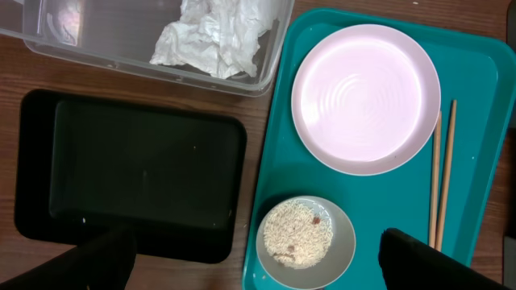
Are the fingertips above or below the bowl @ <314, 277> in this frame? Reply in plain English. The fingertips appear above the bowl @ <314, 277> in the frame.
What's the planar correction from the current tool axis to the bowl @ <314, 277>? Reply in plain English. To center the bowl @ <314, 277> on the tool axis, the gripper moves 7.2 cm to the right and 22.6 cm down.
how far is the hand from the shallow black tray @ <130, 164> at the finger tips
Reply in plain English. From the fingertips, the distance to the shallow black tray @ <130, 164> comes to 30.6 cm.
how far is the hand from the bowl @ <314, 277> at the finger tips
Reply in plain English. From the fingertips, the distance to the bowl @ <314, 277> comes to 28.3 cm.
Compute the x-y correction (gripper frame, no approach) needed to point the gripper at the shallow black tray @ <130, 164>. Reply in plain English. The sideways and vertical offset from the gripper's axis to the shallow black tray @ <130, 164> is 17.2 cm to the left and 10.4 cm down.
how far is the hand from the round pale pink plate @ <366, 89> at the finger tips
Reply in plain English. From the fingertips, the distance to the round pale pink plate @ <366, 89> comes to 29.7 cm.
